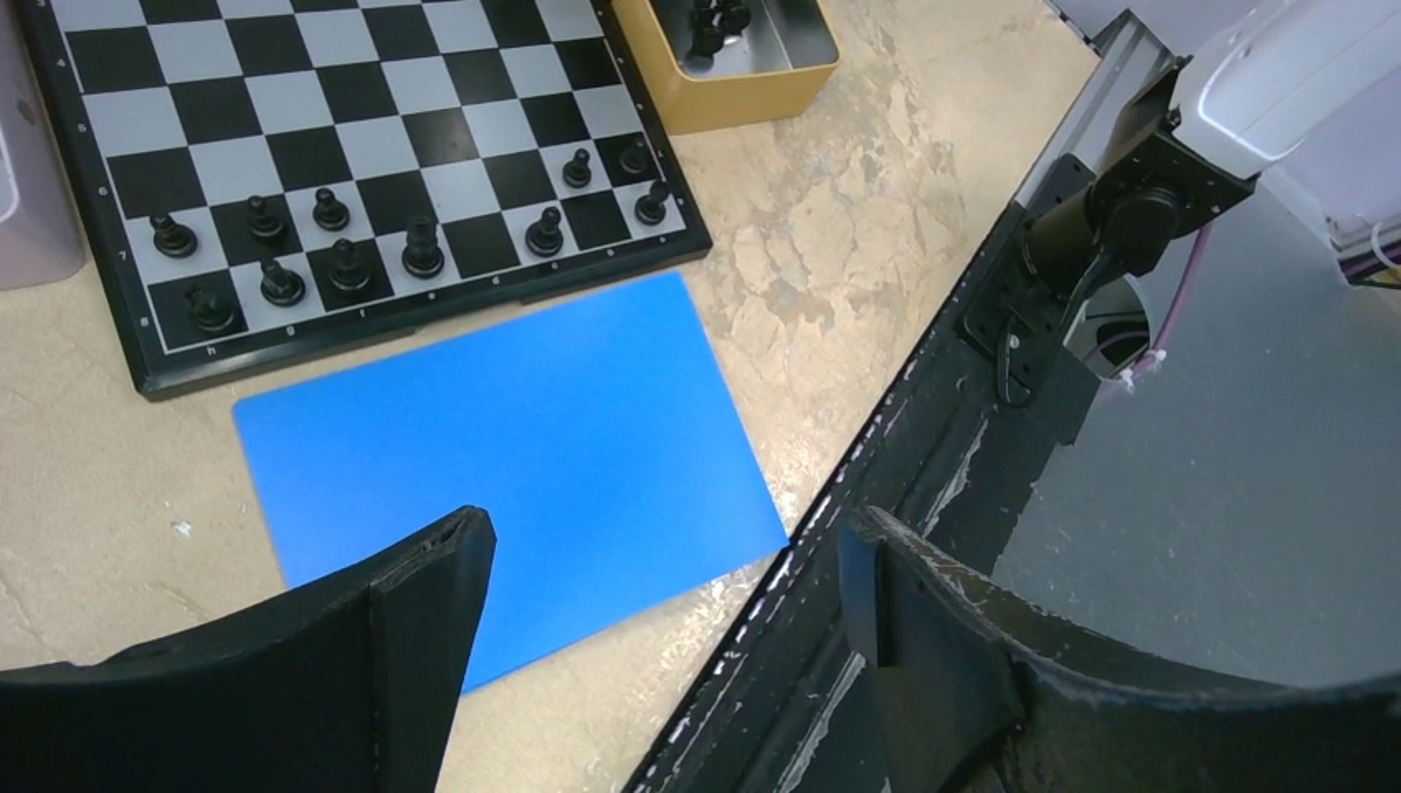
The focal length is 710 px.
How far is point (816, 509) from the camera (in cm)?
40.2
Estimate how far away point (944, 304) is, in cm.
47.7
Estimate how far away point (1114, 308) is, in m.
0.520
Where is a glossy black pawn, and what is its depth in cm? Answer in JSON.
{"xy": [542, 235], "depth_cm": 36.5}
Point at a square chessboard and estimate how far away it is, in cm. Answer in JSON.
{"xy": [235, 106], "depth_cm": 33.5}
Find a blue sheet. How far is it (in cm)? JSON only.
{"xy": [557, 420], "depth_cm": 35.7}
